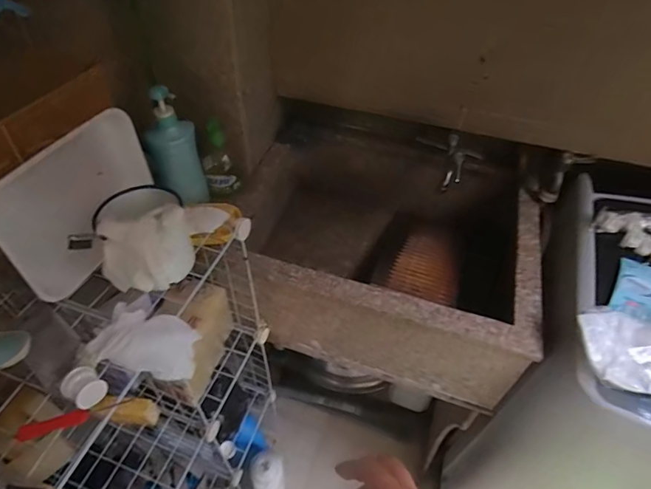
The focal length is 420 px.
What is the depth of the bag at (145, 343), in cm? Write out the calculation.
Edge pixels: (76, 356), (194, 356)
Actual size ~ 14.3 cm
Apparent size = 194 - 76 = 118 px
Depth = focal length * actual size / apparent size = 420 * 14.3 / 118 = 50.9 cm
